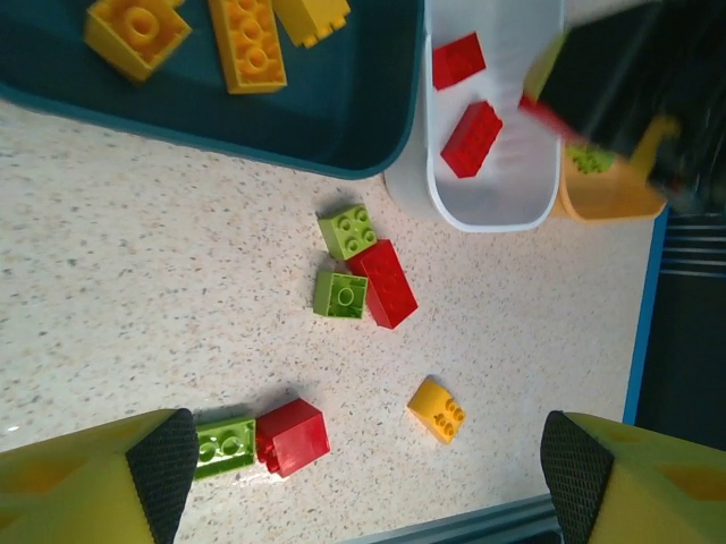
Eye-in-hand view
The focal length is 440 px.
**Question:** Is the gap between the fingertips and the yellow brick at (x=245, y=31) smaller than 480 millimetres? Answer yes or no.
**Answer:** yes

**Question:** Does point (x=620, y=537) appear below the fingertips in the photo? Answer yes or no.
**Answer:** yes

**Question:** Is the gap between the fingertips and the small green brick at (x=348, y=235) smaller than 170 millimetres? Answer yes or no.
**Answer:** no

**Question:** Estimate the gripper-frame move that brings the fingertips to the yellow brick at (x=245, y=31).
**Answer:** left 75 millimetres, up 82 millimetres, forward 228 millimetres

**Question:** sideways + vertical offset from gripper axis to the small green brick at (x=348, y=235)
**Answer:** left 16 millimetres, down 49 millimetres

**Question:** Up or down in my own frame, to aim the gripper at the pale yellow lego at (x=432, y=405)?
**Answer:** down

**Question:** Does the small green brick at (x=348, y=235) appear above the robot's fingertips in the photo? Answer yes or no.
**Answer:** yes

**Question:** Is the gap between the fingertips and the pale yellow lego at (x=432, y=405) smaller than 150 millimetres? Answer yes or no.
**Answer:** no

